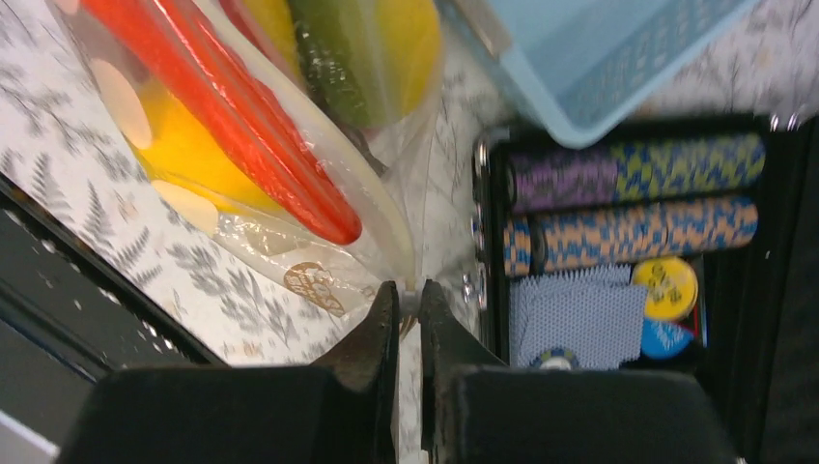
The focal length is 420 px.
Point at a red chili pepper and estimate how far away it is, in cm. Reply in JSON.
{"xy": [160, 28], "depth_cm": 11.5}
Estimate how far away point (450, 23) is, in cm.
26.9
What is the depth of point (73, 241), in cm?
27.7
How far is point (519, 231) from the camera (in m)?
0.270
